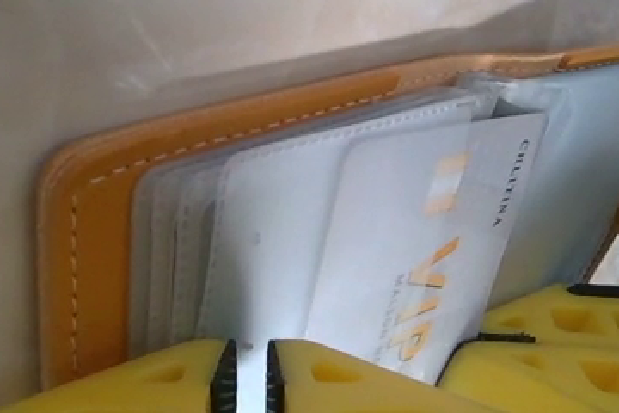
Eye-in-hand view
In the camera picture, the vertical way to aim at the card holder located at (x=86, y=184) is up.
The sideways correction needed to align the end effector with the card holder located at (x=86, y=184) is 1.8 centimetres to the left.
